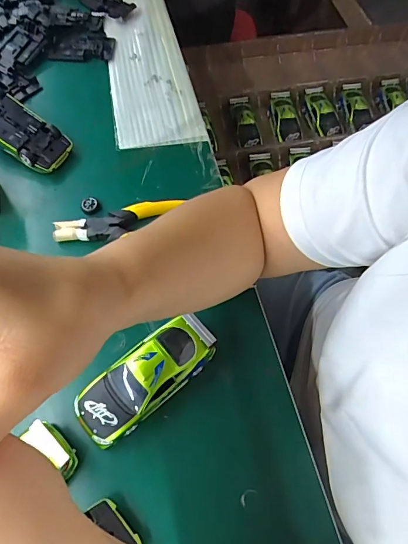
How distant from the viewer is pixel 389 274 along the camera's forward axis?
26.8 cm

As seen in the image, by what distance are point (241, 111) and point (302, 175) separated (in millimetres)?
524

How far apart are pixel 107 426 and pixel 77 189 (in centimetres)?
25.9

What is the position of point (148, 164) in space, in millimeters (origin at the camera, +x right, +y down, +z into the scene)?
(-66, -127, 464)

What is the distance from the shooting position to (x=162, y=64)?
52.0 cm

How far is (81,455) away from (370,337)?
0.253m

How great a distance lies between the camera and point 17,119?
44.0 cm

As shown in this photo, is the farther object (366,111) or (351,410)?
(366,111)

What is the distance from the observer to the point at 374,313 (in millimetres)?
285

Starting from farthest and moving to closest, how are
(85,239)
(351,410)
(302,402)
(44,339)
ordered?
(302,402) > (85,239) > (351,410) > (44,339)

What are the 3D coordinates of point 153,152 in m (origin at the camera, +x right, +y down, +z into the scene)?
(-0.061, -0.144, 0.473)

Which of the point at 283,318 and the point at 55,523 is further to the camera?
the point at 283,318

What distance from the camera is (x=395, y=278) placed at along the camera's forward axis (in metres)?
0.265

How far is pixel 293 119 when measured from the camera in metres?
0.764

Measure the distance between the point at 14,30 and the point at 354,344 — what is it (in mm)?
561

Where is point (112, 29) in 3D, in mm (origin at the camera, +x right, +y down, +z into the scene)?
(-127, -335, 542)

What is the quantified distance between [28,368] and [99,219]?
296mm

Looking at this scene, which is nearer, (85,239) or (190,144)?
(85,239)

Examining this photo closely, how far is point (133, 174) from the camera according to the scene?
461 mm

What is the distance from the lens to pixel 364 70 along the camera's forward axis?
2.976 feet

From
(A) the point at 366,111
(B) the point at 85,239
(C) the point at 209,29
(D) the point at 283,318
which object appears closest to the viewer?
(B) the point at 85,239

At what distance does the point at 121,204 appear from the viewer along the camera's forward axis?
1.428ft

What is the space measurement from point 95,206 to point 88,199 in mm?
12
